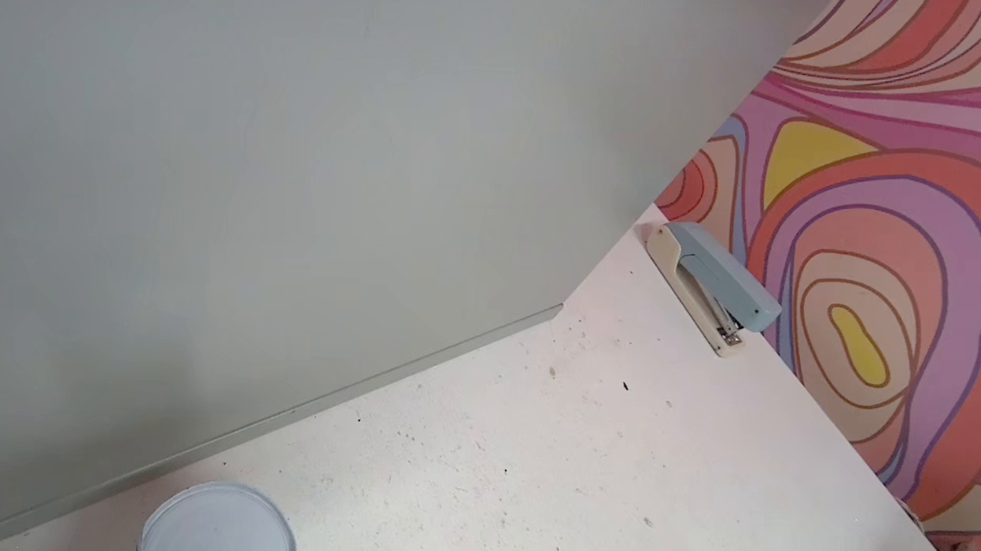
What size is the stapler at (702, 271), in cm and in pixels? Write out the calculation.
Real size: about 13.6 cm
Endpoints: (666, 225), (748, 329)
Apparent size = sqrt((748 - 666)^2 + (329 - 225)^2) = 132 px
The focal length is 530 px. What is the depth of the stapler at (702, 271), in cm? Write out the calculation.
Depth = focal length * real size / apparent size = 530 * 13.6 / 132 = 54.6 cm
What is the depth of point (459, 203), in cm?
25.0
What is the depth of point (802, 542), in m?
0.473
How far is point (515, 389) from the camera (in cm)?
44.6
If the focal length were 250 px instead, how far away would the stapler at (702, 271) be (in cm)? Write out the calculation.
Depth = focal length * real size / apparent size = 250 * 13.6 / 132 = 25.8 cm
